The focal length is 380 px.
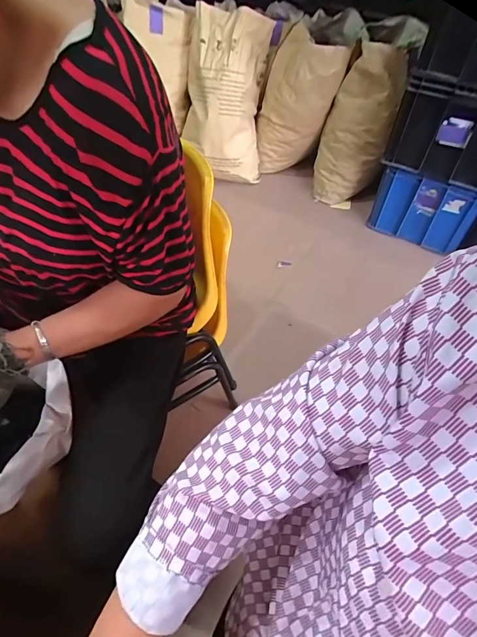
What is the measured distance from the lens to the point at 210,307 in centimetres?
77.7

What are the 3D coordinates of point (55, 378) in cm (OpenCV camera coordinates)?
(-27.9, 9.2, 57.5)

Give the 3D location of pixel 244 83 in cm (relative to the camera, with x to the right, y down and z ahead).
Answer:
(2.5, -95.4, 152.9)

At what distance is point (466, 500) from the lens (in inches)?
7.86

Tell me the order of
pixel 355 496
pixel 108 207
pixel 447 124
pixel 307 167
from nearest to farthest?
1. pixel 355 496
2. pixel 108 207
3. pixel 447 124
4. pixel 307 167

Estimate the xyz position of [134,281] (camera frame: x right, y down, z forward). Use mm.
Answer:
(-139, -49, 502)

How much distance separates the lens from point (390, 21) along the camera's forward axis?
49.36 inches

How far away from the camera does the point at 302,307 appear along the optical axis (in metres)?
1.756

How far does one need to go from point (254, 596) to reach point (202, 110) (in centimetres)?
164.5

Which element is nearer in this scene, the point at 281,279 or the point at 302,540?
the point at 302,540

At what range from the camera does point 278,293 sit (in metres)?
1.713

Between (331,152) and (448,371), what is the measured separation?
5.021 ft

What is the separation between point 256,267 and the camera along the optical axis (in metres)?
1.670

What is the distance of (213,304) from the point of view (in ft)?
2.517

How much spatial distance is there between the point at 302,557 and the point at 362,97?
143.5cm

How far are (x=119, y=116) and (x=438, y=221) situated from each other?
1.318 m

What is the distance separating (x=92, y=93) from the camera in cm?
36.9

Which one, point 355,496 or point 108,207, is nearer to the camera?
point 355,496

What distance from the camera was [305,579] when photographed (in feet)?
1.217

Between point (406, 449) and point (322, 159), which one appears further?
point (322, 159)

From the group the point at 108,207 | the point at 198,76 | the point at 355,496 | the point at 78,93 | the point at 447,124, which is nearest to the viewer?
the point at 355,496

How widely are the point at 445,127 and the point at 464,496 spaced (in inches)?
49.62

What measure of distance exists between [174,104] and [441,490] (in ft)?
5.898
